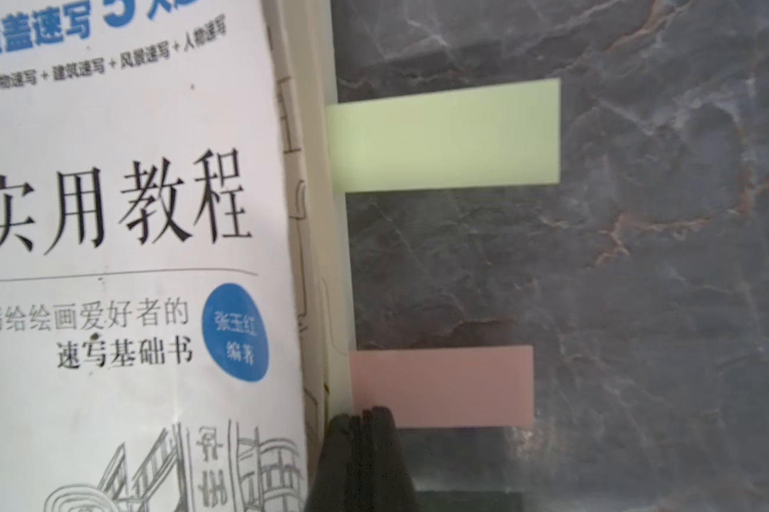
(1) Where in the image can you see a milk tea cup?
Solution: Can't see any milk tea cup
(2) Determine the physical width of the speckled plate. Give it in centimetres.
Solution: Not visible
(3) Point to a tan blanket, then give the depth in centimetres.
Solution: Not in view
